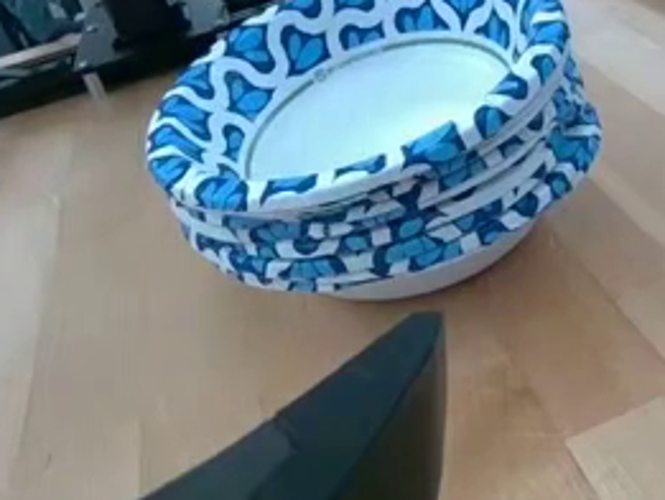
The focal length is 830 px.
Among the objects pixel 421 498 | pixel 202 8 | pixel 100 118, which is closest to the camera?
pixel 421 498

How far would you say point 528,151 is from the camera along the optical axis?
0.299 meters

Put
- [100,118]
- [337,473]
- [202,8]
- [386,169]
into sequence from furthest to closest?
[202,8] → [100,118] → [386,169] → [337,473]

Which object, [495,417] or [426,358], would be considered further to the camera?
[495,417]

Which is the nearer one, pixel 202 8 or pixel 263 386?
pixel 263 386

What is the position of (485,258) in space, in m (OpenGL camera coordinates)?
(0.063, -0.004, -0.337)

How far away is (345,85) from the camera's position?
41.7cm

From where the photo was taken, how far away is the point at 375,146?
0.370 meters

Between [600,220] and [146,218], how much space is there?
0.851ft

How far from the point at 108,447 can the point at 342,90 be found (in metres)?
0.189

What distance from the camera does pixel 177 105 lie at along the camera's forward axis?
1.284 ft

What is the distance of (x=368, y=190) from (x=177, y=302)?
160 mm

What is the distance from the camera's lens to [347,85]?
1.366 ft

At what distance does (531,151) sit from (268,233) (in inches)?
3.91

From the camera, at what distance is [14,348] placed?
427 mm

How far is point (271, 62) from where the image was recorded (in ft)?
1.395

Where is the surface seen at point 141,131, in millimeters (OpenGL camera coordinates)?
(-127, 82, -615)

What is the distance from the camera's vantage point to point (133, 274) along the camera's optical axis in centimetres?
45.1

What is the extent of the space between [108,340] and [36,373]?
1.22 inches

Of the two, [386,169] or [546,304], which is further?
[546,304]

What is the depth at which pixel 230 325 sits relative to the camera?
388 mm

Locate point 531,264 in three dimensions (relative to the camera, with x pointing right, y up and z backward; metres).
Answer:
(0.086, -0.006, -0.356)

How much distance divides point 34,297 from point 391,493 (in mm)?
410
